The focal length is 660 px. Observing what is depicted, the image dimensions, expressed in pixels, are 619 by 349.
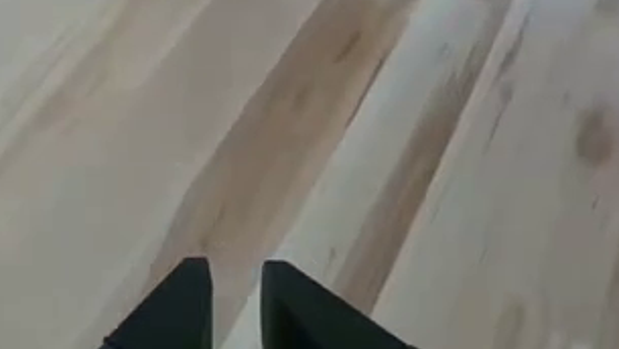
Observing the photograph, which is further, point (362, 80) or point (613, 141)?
point (613, 141)

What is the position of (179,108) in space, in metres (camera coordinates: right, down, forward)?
(-0.057, -0.029, 0.283)

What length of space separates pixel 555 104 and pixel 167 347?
0.325m

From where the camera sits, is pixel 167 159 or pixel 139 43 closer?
pixel 167 159

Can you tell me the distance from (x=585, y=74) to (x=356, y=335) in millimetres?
338

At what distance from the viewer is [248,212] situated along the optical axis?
0.269m

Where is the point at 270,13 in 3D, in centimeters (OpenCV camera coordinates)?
(-2.0, -8.0, 32.8)

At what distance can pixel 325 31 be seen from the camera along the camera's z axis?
0.334 metres

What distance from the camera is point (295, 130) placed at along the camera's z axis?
297mm

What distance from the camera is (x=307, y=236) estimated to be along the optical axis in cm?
27.3

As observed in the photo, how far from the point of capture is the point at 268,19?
1.069 feet

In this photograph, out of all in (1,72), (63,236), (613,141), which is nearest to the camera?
(63,236)

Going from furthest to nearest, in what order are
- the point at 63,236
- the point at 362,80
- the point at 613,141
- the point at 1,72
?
the point at 613,141
the point at 362,80
the point at 1,72
the point at 63,236

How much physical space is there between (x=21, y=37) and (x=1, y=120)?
0.045 m

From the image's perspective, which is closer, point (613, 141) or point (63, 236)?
point (63, 236)

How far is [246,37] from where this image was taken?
315 millimetres

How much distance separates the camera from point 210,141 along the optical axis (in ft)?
0.917

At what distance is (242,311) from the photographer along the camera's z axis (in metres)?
0.248

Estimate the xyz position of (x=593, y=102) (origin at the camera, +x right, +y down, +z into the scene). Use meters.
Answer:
(0.143, -0.037, 0.370)

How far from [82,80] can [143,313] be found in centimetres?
21.6

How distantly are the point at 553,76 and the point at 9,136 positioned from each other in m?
0.275

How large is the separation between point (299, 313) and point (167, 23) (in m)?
0.244

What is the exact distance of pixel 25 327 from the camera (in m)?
0.216
